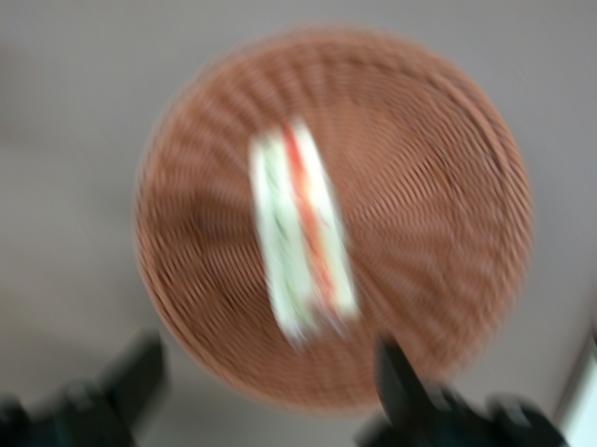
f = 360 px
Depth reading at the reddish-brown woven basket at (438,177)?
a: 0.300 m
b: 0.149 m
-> a
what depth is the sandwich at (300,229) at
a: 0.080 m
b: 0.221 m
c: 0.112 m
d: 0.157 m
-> b
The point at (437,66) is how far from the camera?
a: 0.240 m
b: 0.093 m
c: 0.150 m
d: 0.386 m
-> a
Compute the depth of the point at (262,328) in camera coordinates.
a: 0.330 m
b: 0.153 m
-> a
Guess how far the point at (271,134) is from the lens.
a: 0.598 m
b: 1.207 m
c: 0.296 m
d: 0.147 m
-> c
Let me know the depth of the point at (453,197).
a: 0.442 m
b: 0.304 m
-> b
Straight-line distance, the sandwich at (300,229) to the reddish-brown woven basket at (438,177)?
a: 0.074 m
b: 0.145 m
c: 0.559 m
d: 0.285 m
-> b
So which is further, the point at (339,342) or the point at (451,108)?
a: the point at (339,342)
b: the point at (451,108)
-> a
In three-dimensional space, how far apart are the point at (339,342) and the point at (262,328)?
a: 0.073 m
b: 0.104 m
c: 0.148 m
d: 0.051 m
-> a
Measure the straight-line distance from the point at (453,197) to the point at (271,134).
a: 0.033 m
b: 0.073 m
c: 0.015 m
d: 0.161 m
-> d
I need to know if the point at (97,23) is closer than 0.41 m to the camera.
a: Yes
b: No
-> a
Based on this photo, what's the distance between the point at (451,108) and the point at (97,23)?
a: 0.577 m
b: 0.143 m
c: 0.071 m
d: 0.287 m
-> d
